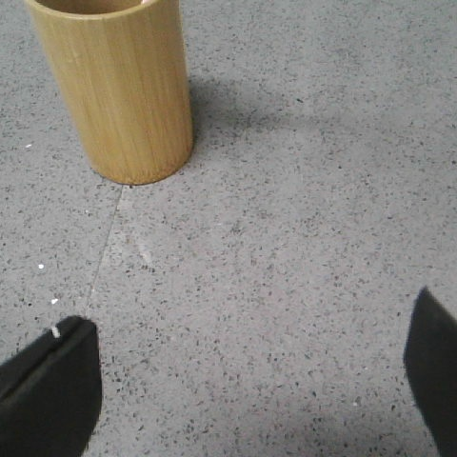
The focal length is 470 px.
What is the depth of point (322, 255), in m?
0.303
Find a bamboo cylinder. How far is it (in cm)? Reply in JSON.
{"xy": [113, 51], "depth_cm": 24.4}
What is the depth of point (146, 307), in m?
0.285
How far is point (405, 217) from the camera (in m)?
0.319
